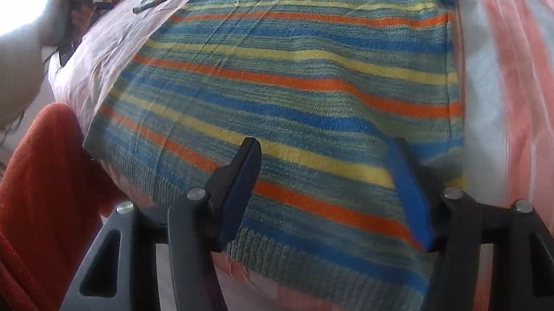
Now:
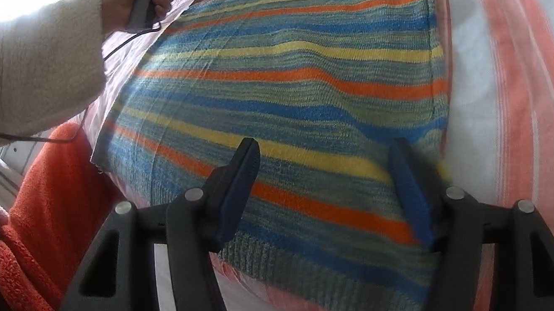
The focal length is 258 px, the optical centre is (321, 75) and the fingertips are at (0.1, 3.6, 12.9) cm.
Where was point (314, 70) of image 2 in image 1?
[338, 81]
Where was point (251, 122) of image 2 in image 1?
[274, 127]
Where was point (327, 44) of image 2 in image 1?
[350, 57]
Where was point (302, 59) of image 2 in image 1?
[327, 69]
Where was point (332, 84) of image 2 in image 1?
[357, 97]
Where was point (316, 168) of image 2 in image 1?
[341, 176]
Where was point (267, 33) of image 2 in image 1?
[286, 37]
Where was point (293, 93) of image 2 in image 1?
[318, 102]
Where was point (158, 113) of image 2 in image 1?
[165, 106]
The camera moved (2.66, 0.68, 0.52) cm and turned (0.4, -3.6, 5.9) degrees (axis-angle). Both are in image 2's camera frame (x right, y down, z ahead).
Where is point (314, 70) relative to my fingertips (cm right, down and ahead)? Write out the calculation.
Same point in image 1: (338, 81)
Lens distortion: small
Without the rotation = (338, 81) rotated by (-0.4, 3.6, -5.9) degrees = (355, 80)
Shift in x = 355 - 314 = 41 px
Pixels from centre = 355 - 321 = 34 px
Depth = (focal length * move right - pixels from centre * move ahead) / shift = (258 * 2.66 - 34 * 0.52) / 41 = (686.28 - 17.68) / 41 = 668.6 / 41 = 16.3 cm
Right of the camera = (x - centre x) * depth / focal length = (314 - 321) * 16.3 / 258 = -0.4 cm
Down from the camera = (y - centre y) * depth / focal length = (70 - 75) * 16.3 / 258 = -0.3 cm
Offset = (right, down, depth) - fingertips = (-0.4, -0.3, 16.3) - (0.1, 3.6, 12.9) = (-0.5, -3.9, 3.4) cm
Would the fingertips close on that exact spot? no
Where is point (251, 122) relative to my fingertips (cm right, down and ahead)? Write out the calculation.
Same point in image 1: (274, 127)
Lens distortion: small
Without the rotation = (274, 127) rotated by (-0.4, 3.6, -5.9) degrees = (296, 132)
Shift in x = 296 - 251 = 45 px
Pixels from centre = 296 - 321 = -25 px
Depth = (focal length * move right - pixels from centre * move ahead) / shift = (258 * 2.66 - (-25) * 0.52) / 45 = (686.28 - (-13)) / 45 = 699.28 / 45 = 15.5 cm
Right of the camera ~ -4.4 cm
Down from the camera ~ 2.9 cm
Offset = (right, down, depth) - fingertips = (-4.4, 2.9, 15.5) - (0.1, 3.6, 12.9) = (-4.5, -0.7, 2.6) cm
Would the fingertips close on that exact spot? no
